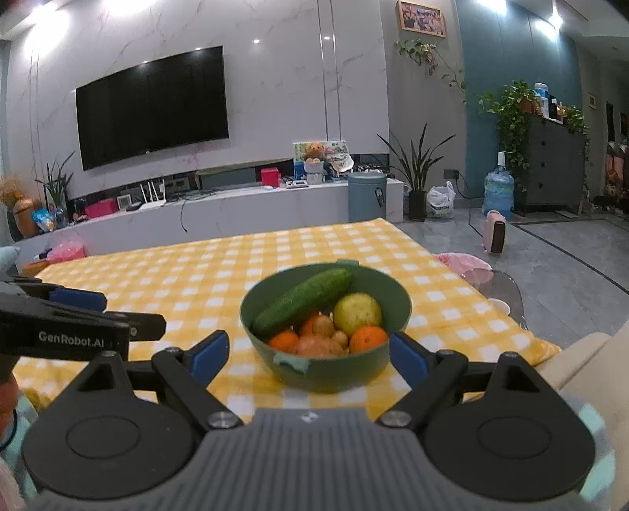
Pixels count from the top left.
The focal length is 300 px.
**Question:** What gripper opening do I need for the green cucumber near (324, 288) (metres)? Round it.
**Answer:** 0.04

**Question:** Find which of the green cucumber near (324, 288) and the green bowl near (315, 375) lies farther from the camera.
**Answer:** green cucumber

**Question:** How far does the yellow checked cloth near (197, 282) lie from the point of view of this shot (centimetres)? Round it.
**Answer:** 57

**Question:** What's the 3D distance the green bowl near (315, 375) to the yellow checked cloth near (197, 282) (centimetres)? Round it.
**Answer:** 39

